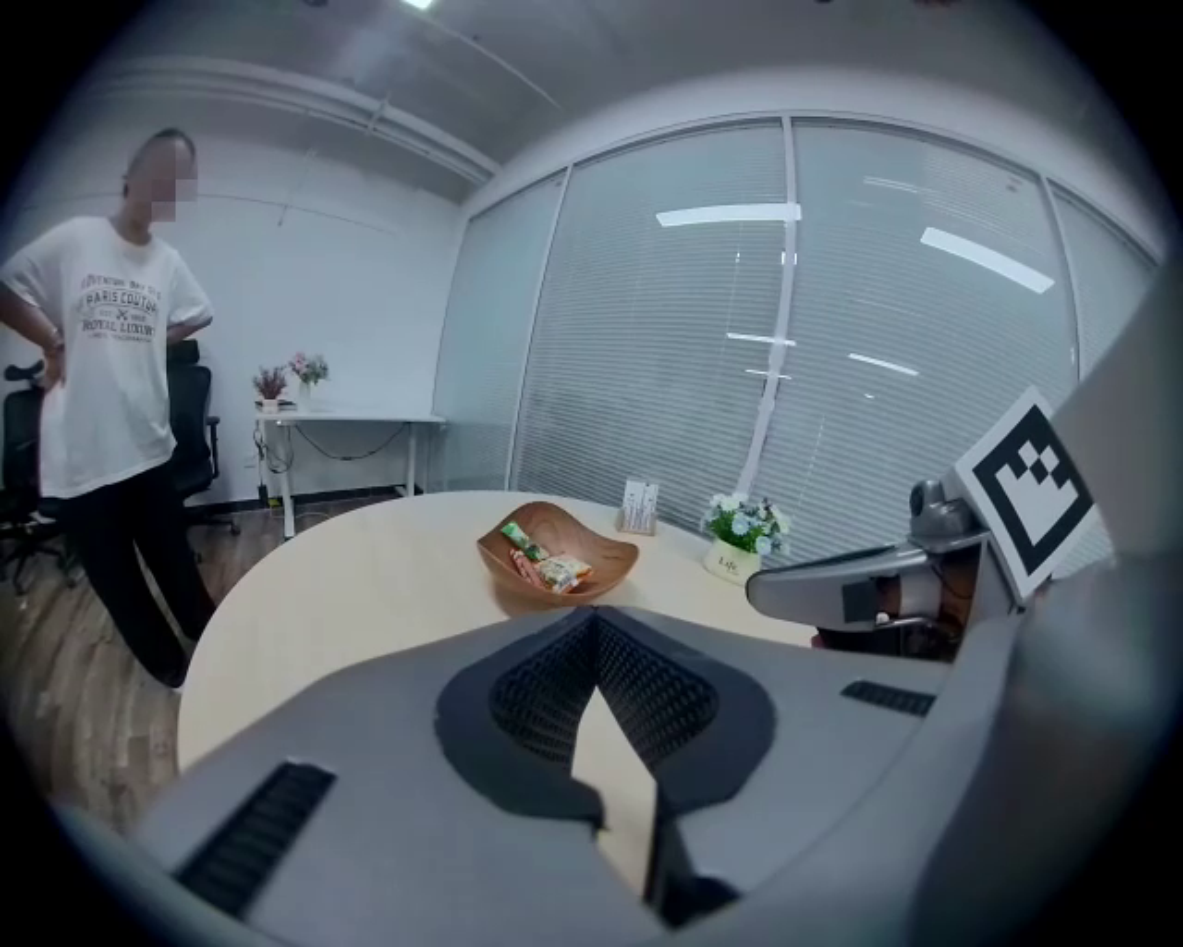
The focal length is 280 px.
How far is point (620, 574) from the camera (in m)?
0.41
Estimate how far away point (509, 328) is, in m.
1.39
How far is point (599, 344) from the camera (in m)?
1.08
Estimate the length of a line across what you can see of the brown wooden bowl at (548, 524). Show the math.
Physical size ~ 21.9 cm
Opposite edges: (494, 529), (611, 587)
Size in pixels = sqrt((611 - 494)**2 + (587 - 529)**2) = 131 px
